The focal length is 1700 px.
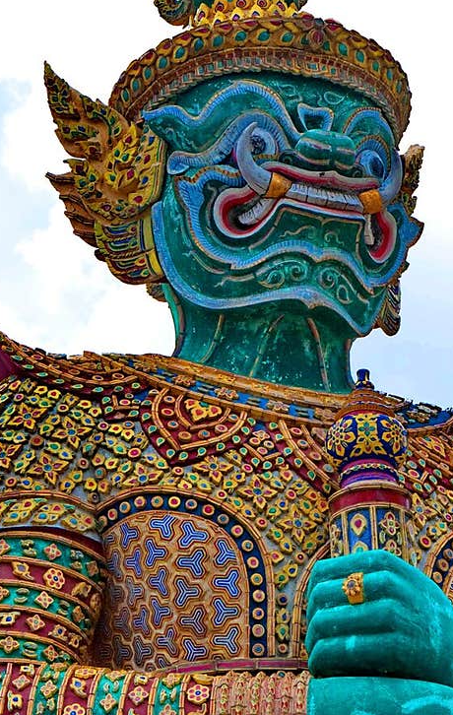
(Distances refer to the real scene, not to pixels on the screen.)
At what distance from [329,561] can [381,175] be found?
1.27m

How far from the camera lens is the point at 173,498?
12.8 ft

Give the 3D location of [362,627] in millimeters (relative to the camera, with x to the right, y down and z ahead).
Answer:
(278, 549, 3470)

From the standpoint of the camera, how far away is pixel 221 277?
14.3 ft

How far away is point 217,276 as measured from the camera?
14.3 feet

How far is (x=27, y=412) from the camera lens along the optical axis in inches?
161

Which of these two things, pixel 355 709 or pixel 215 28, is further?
pixel 215 28

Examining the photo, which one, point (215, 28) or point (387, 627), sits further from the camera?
point (215, 28)

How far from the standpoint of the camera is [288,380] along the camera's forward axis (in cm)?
436

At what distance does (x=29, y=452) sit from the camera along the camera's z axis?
4.00m

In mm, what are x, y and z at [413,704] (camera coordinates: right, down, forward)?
(374, 694, 3418)

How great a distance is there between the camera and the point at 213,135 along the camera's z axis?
4.40m

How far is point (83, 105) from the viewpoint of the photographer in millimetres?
4598

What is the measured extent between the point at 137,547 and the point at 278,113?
1.20 metres

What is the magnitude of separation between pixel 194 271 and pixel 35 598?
3.47ft

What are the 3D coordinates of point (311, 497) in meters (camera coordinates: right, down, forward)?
(0.20, 0.33, 3.98)

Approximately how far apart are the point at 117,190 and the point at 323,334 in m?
0.68

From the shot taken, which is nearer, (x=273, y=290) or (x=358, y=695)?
(x=358, y=695)

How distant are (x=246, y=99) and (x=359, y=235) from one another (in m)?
0.46

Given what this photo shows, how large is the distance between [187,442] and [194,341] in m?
0.48

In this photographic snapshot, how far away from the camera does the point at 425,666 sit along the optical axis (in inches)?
137
